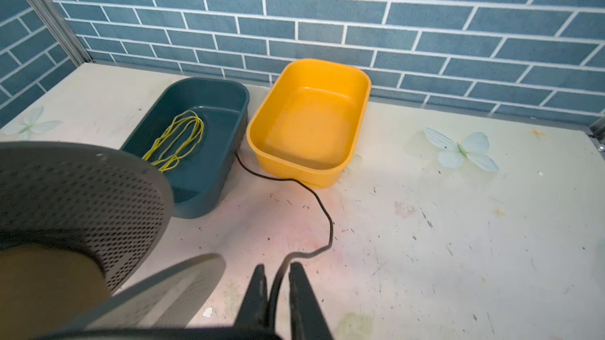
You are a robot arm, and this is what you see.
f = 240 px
> Find the left/right offset of the dark teal bin seen at (217, 99) relative to the tips of the gripper.
1: left: 11.2 centimeters 2: right: 11.2 centimeters
1
> What is the projected distance from the fingertips to the yellow bin seen at (303, 129) along the approach direction?
1: 97.7 centimeters 2: 34.4 centimeters 3: 69.0 centimeters 4: 48.7 centimeters
2
> How far must the arm move sideways so the gripper is aligned with the yellow bin seen at (303, 129)?
1: left: 5.7 centimeters 2: right: 5.7 centimeters
2
